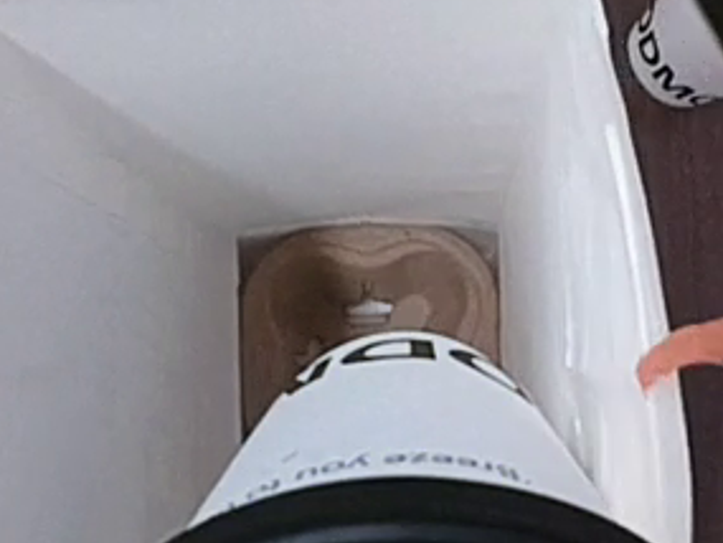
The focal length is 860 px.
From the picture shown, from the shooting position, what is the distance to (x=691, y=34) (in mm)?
415

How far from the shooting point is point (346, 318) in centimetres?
39.2

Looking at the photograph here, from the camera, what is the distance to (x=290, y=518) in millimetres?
83

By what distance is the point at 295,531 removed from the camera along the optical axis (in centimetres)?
8.1

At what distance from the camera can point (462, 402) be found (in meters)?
0.125

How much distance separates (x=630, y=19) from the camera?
0.486 metres

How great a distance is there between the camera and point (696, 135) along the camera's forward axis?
483 mm

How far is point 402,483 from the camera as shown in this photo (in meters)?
0.086
